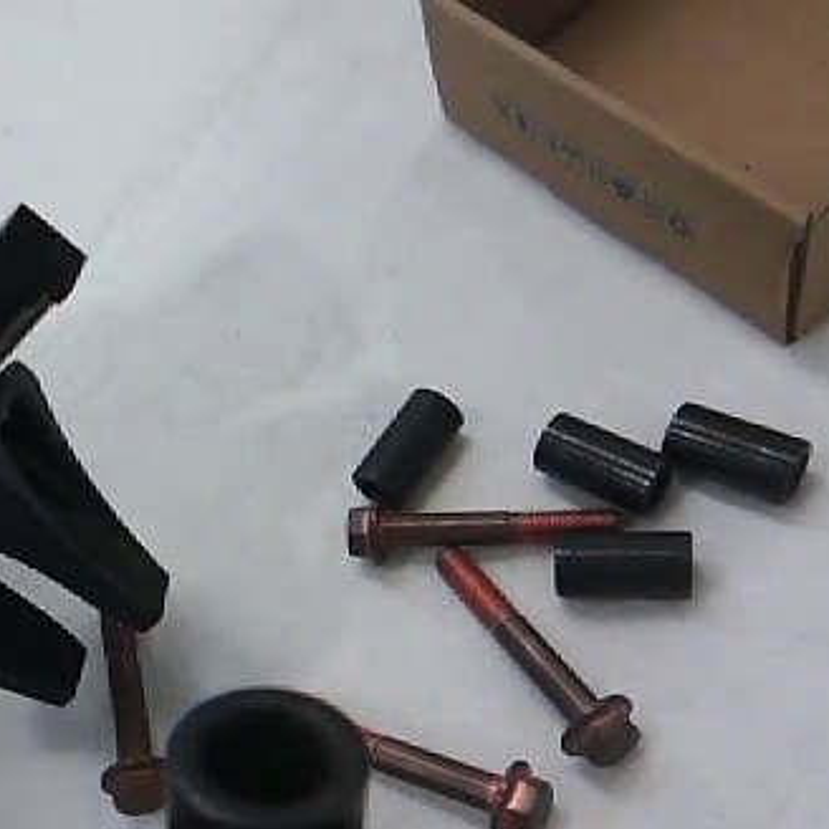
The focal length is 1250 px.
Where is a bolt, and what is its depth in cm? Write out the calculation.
Position in the image: (519, 802)
Opposite edges: (392, 777), (550, 809)
Span in pixels = sqrt((550 - 392)**2 + (809 - 777)**2) = 161 px
True span ~ 4.1 cm
Depth = focal length * true span / span in pixels = 1250 * 4.1 / 161 = 31.8 cm
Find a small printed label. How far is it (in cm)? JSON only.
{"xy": [602, 175], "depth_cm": 36.7}
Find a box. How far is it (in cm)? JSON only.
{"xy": [772, 145], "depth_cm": 38.7}
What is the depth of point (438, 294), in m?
0.402
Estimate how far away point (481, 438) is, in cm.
37.2
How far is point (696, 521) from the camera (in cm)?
33.9
